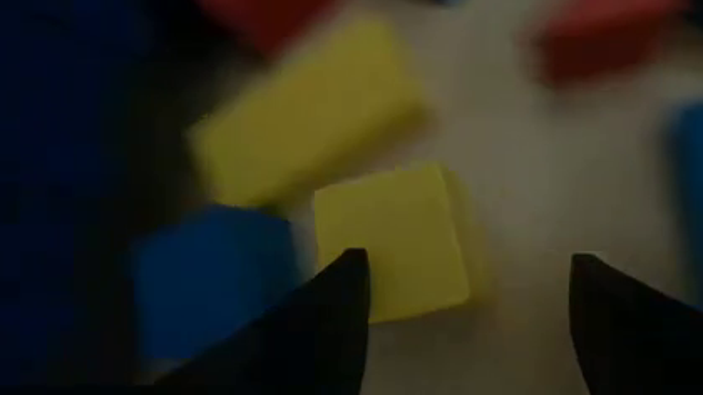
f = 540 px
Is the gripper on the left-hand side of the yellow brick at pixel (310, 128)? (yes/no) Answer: No.
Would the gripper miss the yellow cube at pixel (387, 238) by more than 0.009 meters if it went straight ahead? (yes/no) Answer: Yes.
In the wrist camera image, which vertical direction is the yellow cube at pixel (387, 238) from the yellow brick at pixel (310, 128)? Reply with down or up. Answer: down
